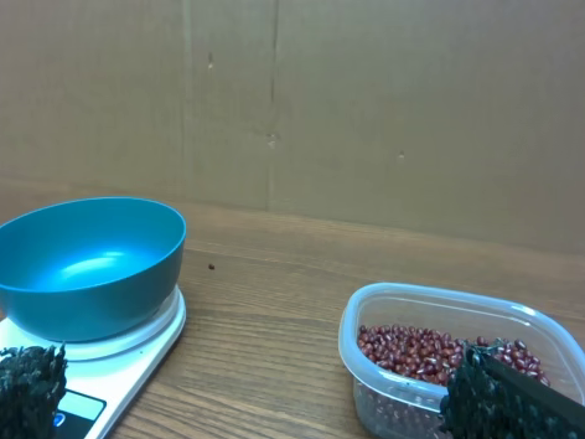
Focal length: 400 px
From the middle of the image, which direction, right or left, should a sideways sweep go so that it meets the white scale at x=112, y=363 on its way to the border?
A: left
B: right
A
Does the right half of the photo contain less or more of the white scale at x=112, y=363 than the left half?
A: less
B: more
A
